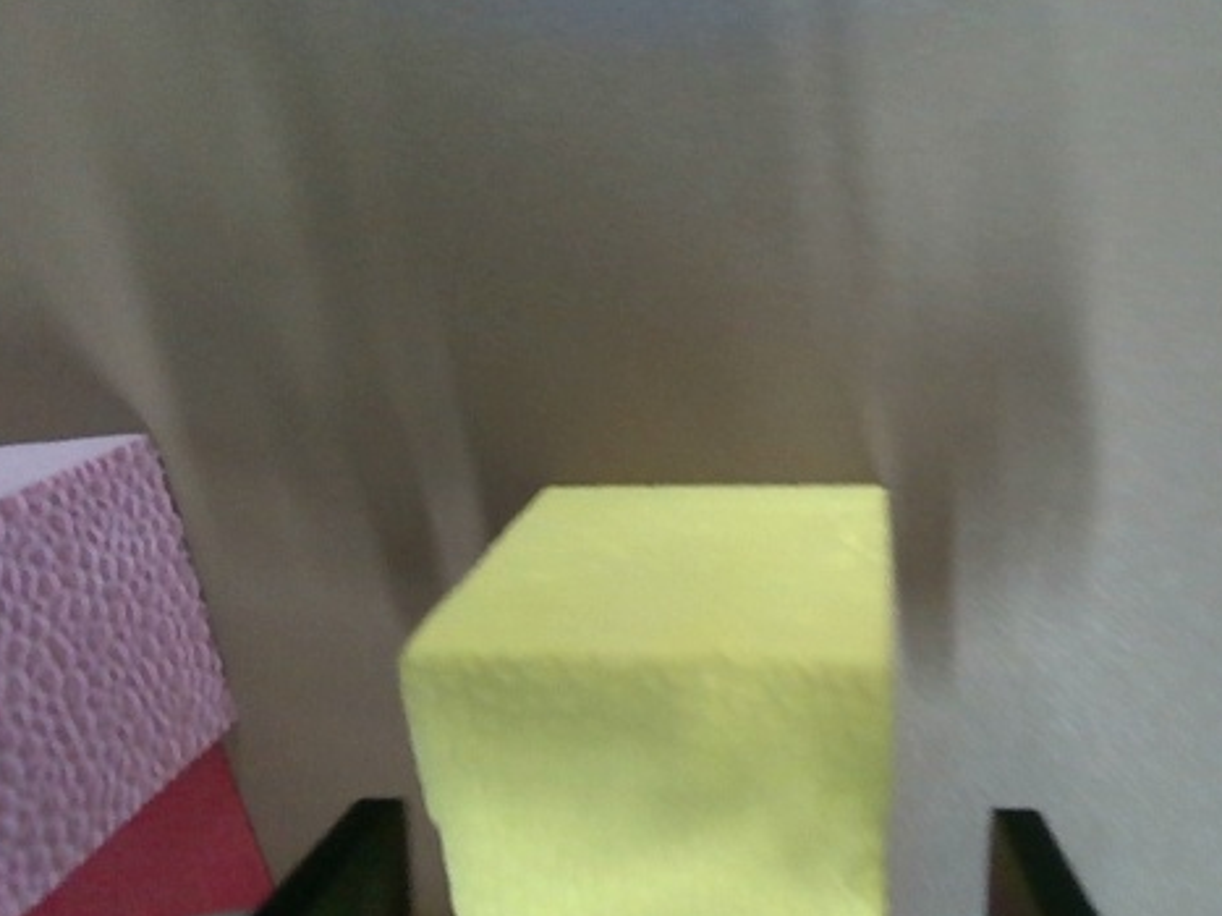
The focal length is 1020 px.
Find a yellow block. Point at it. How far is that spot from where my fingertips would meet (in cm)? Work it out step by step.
Where the fingertips would meet: pixel (700, 863), depth ≈ 16.4 cm
Yellow block: pixel (647, 692), depth ≈ 11.4 cm
Ahead = object depth - fingertip depth = 11.4 - 16.4 = -5.0 cm
Right of the fingertips ≈ -0.3 cm
Down from the fingertips ≈ -3.8 cm
Distance = √(ahead² + right² + down²) = √((-5.0)² + (-0.3)² + (-3.8)²) = 6.3 cm
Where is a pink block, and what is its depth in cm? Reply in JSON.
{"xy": [71, 689], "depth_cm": 16.1}
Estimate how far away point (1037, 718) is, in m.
0.182
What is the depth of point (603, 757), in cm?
11.7
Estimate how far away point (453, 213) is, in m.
0.163
